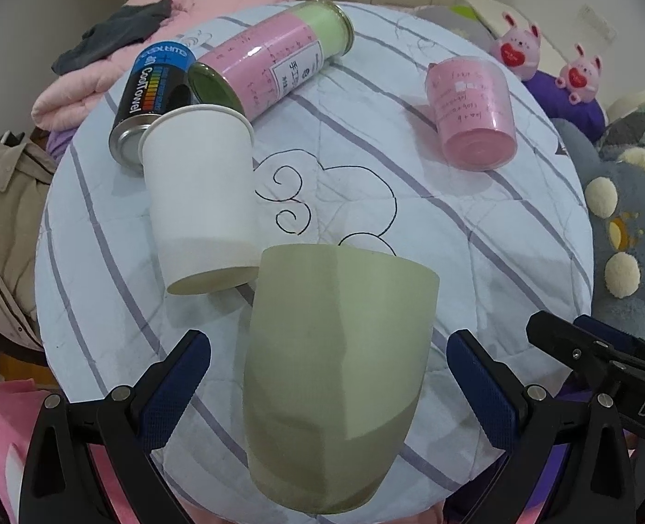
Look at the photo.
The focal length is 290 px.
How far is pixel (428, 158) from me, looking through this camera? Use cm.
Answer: 18.5 centimeters.
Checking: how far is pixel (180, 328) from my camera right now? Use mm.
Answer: 153 millimeters.
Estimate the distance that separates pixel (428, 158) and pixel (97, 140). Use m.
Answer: 0.315 meters.
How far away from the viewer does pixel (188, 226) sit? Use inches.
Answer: 4.5 inches.
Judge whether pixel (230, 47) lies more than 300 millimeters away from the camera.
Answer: No.
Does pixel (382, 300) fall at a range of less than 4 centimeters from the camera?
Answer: No.
